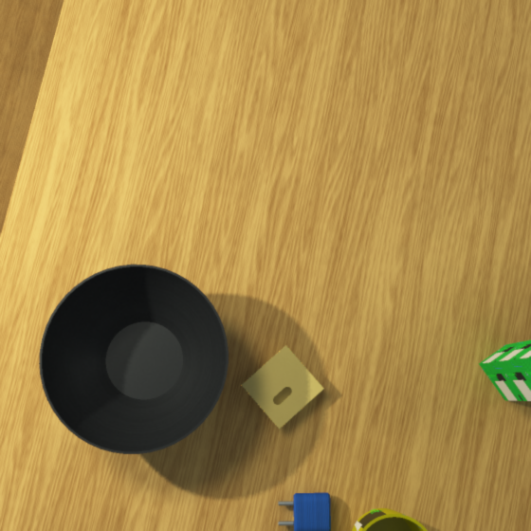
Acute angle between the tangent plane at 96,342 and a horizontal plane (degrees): 47
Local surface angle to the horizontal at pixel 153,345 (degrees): 0
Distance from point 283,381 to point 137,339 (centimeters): 15.4
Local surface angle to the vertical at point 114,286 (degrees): 32
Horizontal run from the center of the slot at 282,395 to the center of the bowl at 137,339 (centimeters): 14.4
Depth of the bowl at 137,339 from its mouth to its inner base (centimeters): 7.0
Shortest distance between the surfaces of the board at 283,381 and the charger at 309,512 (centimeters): 6.4
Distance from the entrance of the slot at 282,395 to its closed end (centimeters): 1.0
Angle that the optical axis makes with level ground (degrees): 81
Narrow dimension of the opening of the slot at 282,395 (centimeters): 0.9
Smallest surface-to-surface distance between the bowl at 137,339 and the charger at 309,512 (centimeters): 12.1
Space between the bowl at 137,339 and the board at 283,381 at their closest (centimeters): 3.8
